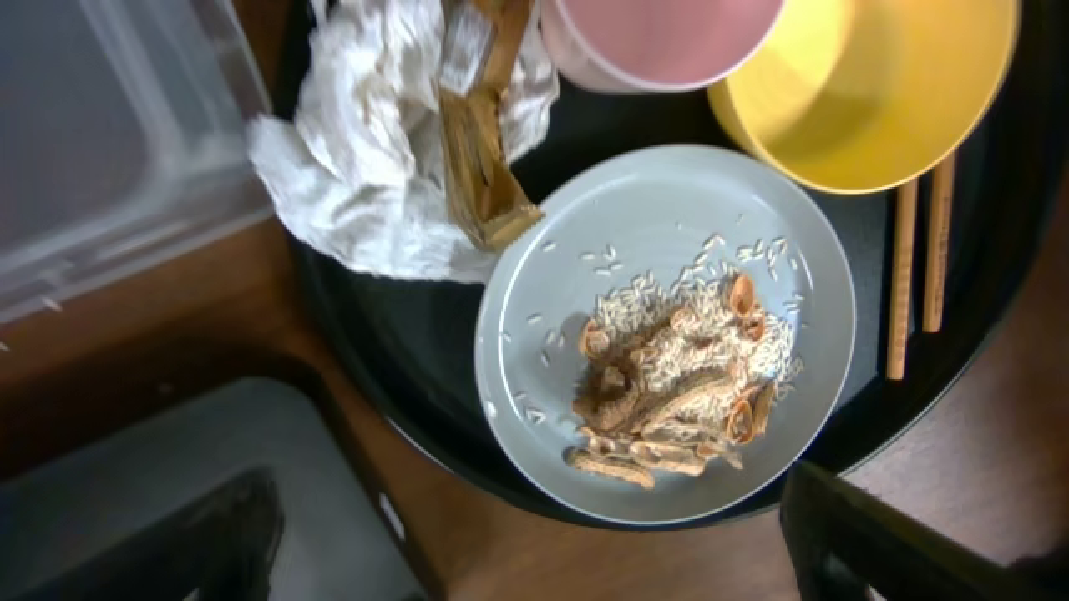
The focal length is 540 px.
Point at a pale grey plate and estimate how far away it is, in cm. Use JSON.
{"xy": [670, 194], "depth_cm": 25.8}
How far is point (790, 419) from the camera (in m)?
0.28
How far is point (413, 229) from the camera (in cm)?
24.8
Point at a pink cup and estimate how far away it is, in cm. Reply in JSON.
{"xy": [628, 47], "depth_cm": 16.7}
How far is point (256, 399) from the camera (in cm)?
21.9
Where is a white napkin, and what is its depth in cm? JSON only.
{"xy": [351, 169], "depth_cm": 20.7}
